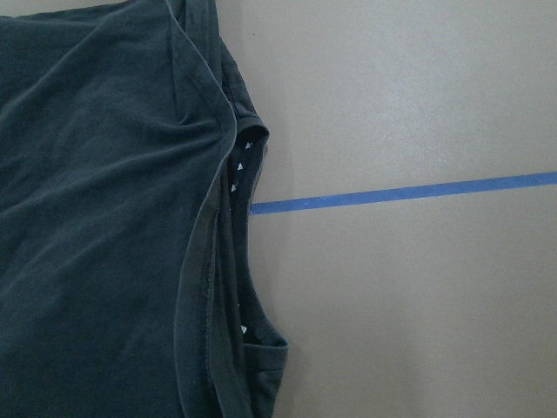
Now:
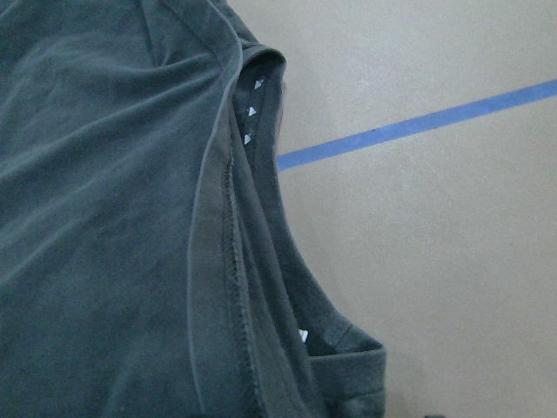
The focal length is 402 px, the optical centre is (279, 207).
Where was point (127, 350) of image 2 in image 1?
[138, 321]
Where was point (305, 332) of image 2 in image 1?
[245, 328]
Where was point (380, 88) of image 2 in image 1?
[331, 165]
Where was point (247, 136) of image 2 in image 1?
[234, 186]
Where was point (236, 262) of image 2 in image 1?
[209, 282]
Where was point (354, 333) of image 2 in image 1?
[273, 334]
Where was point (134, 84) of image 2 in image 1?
[161, 134]
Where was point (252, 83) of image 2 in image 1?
[244, 143]
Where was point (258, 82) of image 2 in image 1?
[248, 143]
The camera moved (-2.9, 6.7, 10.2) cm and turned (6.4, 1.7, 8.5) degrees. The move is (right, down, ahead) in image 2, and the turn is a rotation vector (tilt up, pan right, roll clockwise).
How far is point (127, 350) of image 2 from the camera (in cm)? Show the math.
Match in image 1: (138, 321)
Lens distortion: small
Corrected for the turn = (138, 321) rotated by (-6.4, -1.7, -8.5) degrees = (141, 395)
Shift in y = 395 - 350 = 45 px
Pixels from centre = 395 - 207 = 188 px
Depth = (focal length * move down - pixels from centre * move ahead) / shift = (402 * 6.7 - 188 * 10.2) / 45 = (2693.4 - 1917.6) / 45 = 775.8 / 45 = 17.2 cm
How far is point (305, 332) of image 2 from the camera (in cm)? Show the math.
Match in image 1: (245, 328)
Lens distortion: small
Corrected for the turn = (245, 328) rotated by (-6.4, -1.7, -8.5) degrees = (254, 384)
Shift in y = 384 - 332 = 52 px
Pixels from centre = 384 - 207 = 177 px
Depth = (focal length * move down - pixels from centre * move ahead) / shift = (402 * 6.7 - 177 * 10.2) / 52 = (2693.4 - 1805.4) / 52 = 888 / 52 = 17.1 cm
